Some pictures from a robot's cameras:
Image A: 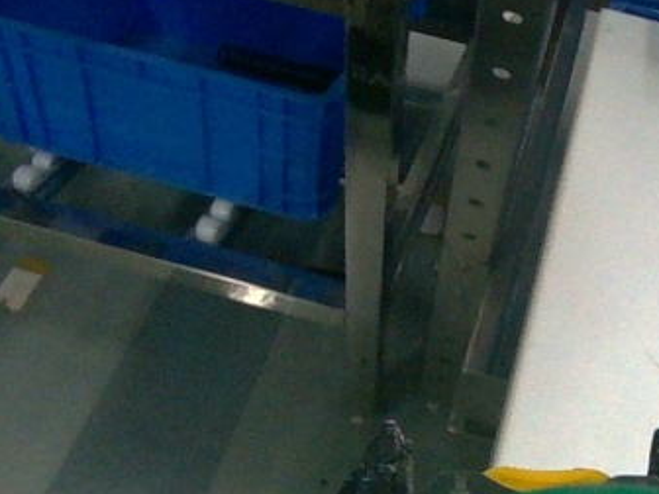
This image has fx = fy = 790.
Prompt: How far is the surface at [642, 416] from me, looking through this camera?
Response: approx. 10.6 in

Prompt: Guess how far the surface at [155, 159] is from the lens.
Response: approx. 38.1 in

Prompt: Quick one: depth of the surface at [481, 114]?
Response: approx. 24.9 in

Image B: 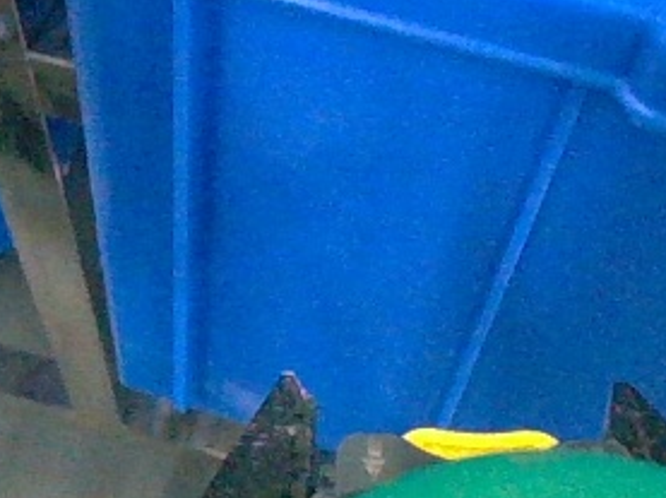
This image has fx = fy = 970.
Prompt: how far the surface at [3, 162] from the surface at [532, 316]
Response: approx. 12.7 in

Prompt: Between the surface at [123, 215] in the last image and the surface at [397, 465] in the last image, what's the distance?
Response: approx. 5.8 in

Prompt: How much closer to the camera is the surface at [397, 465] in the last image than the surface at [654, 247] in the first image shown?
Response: 9.0 in

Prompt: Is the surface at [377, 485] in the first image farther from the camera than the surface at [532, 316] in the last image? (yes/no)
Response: no

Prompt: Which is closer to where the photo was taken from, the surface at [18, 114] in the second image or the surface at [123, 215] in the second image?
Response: the surface at [123, 215] in the second image

